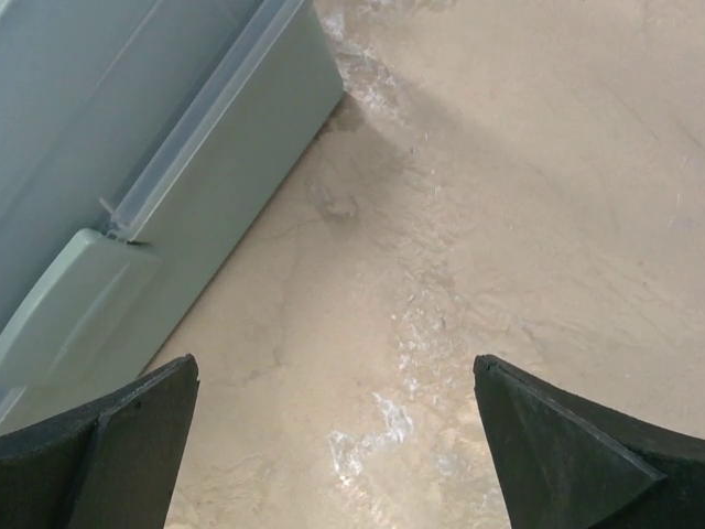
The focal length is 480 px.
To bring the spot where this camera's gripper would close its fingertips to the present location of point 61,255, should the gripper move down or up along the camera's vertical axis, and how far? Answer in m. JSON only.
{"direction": "up", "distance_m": 0.033}

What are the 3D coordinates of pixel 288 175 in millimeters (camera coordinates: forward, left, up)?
(346, 47, 64)

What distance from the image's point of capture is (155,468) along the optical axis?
4.43 inches

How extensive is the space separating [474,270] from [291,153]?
145mm

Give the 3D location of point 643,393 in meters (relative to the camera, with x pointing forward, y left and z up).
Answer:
(0.252, -0.153, -0.068)

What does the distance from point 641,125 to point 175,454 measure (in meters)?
0.293

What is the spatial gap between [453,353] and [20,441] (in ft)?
0.782

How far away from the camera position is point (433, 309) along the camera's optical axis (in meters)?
0.294

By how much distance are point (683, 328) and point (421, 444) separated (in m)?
0.154

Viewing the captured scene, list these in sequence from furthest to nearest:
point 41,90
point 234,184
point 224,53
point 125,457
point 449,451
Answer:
point 234,184
point 449,451
point 224,53
point 41,90
point 125,457

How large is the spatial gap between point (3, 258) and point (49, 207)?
3.0cm

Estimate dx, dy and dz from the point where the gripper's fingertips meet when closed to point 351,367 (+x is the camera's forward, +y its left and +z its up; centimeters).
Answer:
(15.6, -0.5, -3.7)

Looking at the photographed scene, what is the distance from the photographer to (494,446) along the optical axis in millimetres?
130

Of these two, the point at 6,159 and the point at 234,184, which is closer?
the point at 6,159

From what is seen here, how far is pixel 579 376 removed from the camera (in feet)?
0.861

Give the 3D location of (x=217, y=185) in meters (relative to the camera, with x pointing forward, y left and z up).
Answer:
(0.283, 0.080, 0.047)

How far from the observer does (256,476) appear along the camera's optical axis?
309 mm

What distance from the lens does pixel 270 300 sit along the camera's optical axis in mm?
331

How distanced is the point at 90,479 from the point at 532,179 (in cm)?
27.5

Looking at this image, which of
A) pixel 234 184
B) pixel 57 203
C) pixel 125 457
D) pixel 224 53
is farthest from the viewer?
pixel 234 184

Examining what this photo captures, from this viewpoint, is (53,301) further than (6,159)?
Yes

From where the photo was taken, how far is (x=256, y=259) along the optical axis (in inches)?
13.40

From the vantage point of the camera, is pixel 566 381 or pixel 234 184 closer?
pixel 566 381

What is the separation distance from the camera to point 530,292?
10.98 inches

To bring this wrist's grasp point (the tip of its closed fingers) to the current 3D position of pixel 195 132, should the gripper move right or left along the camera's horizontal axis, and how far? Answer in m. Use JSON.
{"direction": "left", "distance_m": 0.076}

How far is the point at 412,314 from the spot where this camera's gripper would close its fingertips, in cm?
15.6

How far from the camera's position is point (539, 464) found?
10.1 cm
